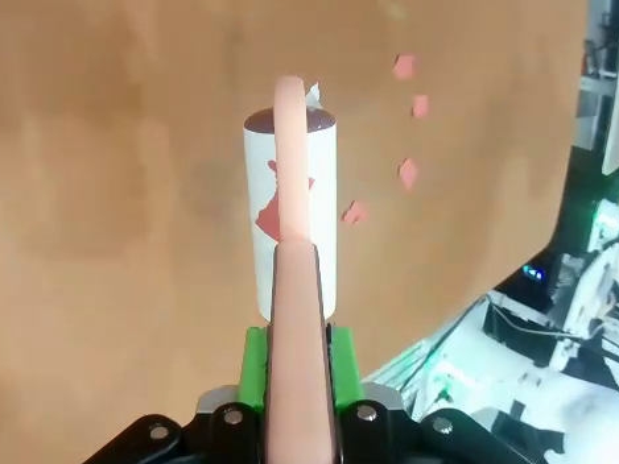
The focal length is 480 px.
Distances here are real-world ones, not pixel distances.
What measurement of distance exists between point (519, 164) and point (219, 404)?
0.625 meters

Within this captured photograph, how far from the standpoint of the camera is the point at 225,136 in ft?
0.951

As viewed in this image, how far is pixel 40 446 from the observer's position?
0.841 ft

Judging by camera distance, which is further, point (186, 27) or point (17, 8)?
point (186, 27)

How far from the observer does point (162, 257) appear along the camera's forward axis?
0.937 feet

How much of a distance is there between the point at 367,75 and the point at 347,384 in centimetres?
28.9

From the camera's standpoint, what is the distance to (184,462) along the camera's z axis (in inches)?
3.95

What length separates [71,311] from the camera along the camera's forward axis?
251 millimetres

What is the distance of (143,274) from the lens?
27.9 cm

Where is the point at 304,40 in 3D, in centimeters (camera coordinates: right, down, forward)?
(-0.3, -12.9, 30.5)

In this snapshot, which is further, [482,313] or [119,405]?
[482,313]

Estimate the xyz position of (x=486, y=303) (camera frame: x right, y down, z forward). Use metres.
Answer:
(0.375, 0.152, 0.961)

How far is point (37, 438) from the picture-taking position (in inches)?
9.98

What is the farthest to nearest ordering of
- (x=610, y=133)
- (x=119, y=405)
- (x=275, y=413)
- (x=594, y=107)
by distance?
(x=594, y=107)
(x=610, y=133)
(x=119, y=405)
(x=275, y=413)

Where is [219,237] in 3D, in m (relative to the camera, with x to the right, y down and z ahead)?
(-0.059, 0.004, 0.312)

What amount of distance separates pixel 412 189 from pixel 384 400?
0.350 meters

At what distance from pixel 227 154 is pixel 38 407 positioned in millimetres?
201

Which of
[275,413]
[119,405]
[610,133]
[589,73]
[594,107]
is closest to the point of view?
[275,413]

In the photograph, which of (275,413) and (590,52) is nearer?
(275,413)

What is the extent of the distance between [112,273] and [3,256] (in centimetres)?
6.8

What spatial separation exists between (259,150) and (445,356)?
76.5 cm

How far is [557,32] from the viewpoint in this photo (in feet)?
2.054

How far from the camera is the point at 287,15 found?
28.9cm
